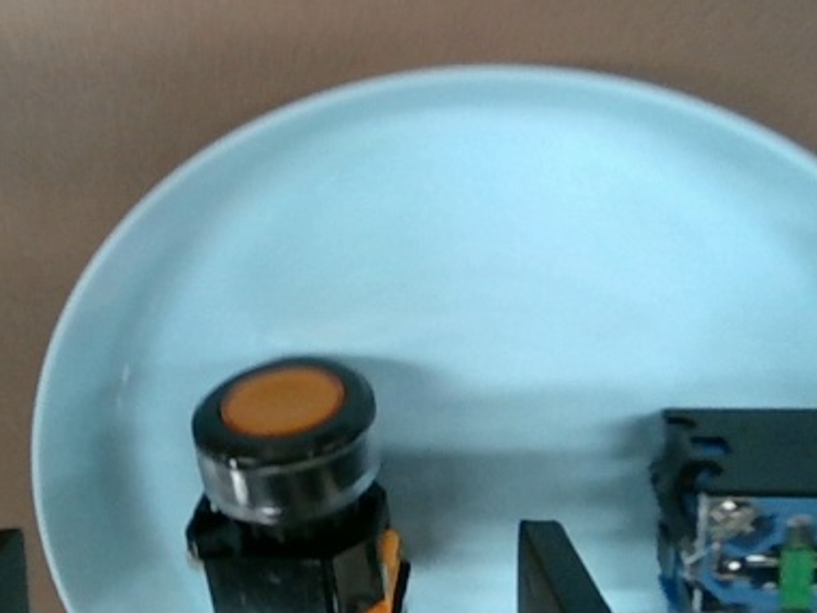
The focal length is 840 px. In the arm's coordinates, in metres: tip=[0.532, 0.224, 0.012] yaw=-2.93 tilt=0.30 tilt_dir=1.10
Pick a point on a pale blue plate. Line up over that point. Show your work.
Pale blue plate: at (497, 201)
Where the gripper would land: (279, 543)
Gap right in the picture ≈ 0.040 m
Gap up in the picture ≈ 0.065 m
Picture right, in the arm's axes = (cos(yaw), sin(yaw)) = (cos(-2.93), sin(-2.93)) = (-0.978, -0.210)
Picture up, in the arm's axes = (-sin(yaw), cos(yaw)) = (0.210, -0.978)
Move = gap right · picture right + gap up · picture up = 0.040 · (-0.978, -0.210) + 0.065 · (0.210, -0.978) = (-0.025, -0.072) m
Goal = tip + move = (0.532, 0.224) + (-0.025, -0.072) = (0.507, 0.152) m
Distance to move = √((-0.025)² + (-0.072)²) = 0.076 m
Lined up to begin with (within 0.02 m)? 0.076 ≥ 0.02, so no
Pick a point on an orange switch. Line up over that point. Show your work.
Orange switch: at (291, 551)
Where the gripper would land: (279, 543)
Gap right in the picture ≈ 0.004 m
Gap up in the picture ≈ 0.005 m
Picture right, in the arm's axes = (cos(yaw), sin(yaw)) = (cos(-2.93), sin(-2.93)) = (-0.978, -0.210)
Picture up, in the arm's axes = (-sin(yaw), cos(yaw)) = (0.210, -0.978)
Move = gap right · picture right + gap up · picture up = 0.004 · (-0.978, -0.210) + 0.005 · (0.210, -0.978) = (-0.003, -0.006) m
Goal = tip + move = (0.532, 0.224) + (-0.003, -0.006) = (0.529, 0.218) m
Distance to move = √((-0.003)² + (-0.006)²) = 0.007 m
Lined up to begin with (within 0.02 m)? 0.007 < 0.02, so yes
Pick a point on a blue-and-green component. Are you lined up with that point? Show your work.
Blue-and-green component: at (783, 547)
Where the gripper would land: (279, 543)
Gap right in the picture ≈ 0.089 m
Gap up in the picture ≈ 0.014 m
Picture right, in the arm's axes = (cos(yaw), sin(yaw)) = (cos(-2.93), sin(-2.93)) = (-0.978, -0.210)
Picture up, in the arm's axes = (-sin(yaw), cos(yaw)) = (0.210, -0.978)
Move = gap right · picture right + gap up · picture up = 0.089 · (-0.978, -0.210) + 0.014 · (0.210, -0.978) = (-0.084, -0.032) m
Goal = tip + move = (0.532, 0.224) + (-0.084, -0.032) = (0.448, 0.192) m
Distance to move = √((-0.084)² + (-0.032)²) = 0.090 m
Lined up (within 0.02 m)? 0.090 ≥ 0.02, so no
